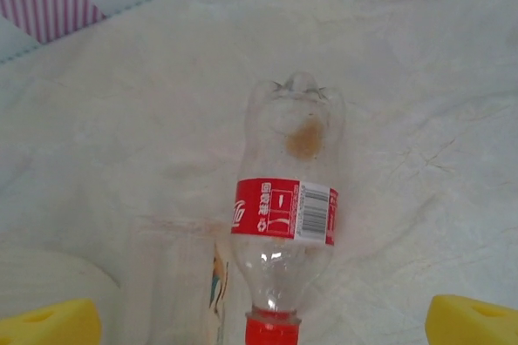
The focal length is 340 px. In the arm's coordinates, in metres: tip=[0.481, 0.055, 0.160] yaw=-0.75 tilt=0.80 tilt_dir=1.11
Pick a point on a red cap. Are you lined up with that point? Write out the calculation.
Red cap: pixel (273, 334)
Where the gripper would land, going straight down: (321, 300)
Error right in the picture ≈ -0.023 m
Error up in the picture ≈ -0.017 m
Picture right, in the arm's axes = (cos(yaw), sin(yaw)) = (cos(-0.75), sin(-0.75)) = (0.732, -0.682)
Picture up, in the arm's axes = (-sin(yaw), cos(yaw)) = (0.682, 0.732)
Move = error right × picture right + error up × picture up = -0.023 × (0.732, -0.682) + (-0.017) × (0.682, 0.732) = (-0.028, 0.003) m
New position = tip + move = (0.481, 0.055) + (-0.028, 0.003) = (0.453, 0.058) m
Distance to move = √((-0.028)² + 0.003²) = 0.028 m
Lined up (within 0.02 m)? 0.028 ≥ 0.02, so no
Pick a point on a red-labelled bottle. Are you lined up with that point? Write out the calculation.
Red-labelled bottle: pixel (284, 237)
Where the gripper would land, going straight down: (321, 300)
Error right in the picture ≈ -0.010 m
Error up in the picture ≈ 0.033 m
Picture right, in the arm's axes = (cos(yaw), sin(yaw)) = (cos(-0.75), sin(-0.75)) = (0.732, -0.682)
Picture up, in the arm's axes = (-sin(yaw), cos(yaw)) = (0.682, 0.732)
Move = error right × picture right + error up × picture up = -0.010 × (0.732, -0.682) + 0.033 × (0.682, 0.732) = (0.015, 0.031) m
New position = tip + move = (0.481, 0.055) + (0.015, 0.031) = (0.496, 0.086) m
Distance to move = √(0.015² + 0.031²) = 0.034 m
Lined up (within 0.02 m)? 0.034 ≥ 0.02, so no
